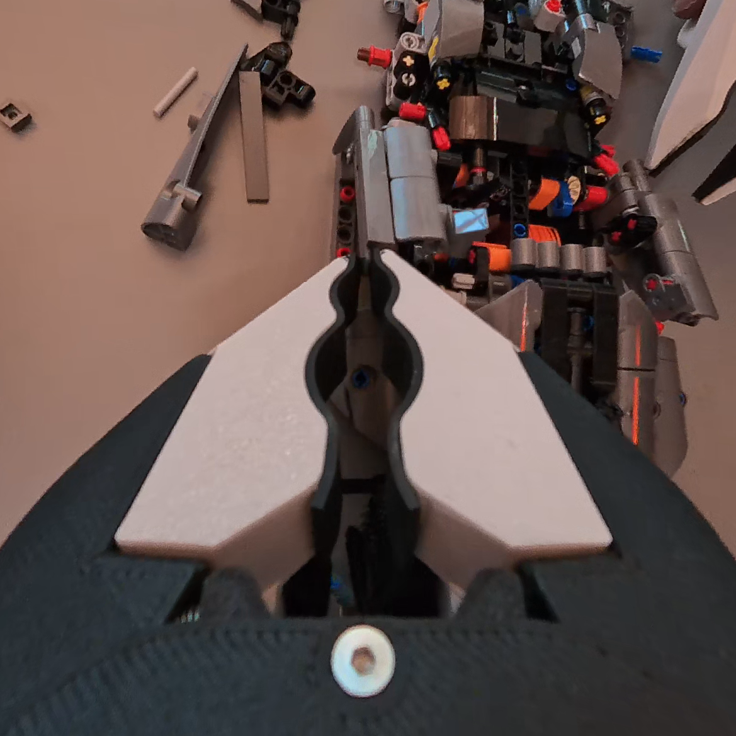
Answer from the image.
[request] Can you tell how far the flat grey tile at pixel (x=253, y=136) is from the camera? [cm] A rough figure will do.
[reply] 18 cm
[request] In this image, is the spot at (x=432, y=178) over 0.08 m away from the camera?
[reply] yes
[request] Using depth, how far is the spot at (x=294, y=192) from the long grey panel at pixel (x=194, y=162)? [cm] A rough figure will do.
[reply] 4 cm
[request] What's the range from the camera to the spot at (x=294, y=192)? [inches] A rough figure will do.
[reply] 7 in
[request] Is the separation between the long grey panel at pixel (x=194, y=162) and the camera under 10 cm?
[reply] no
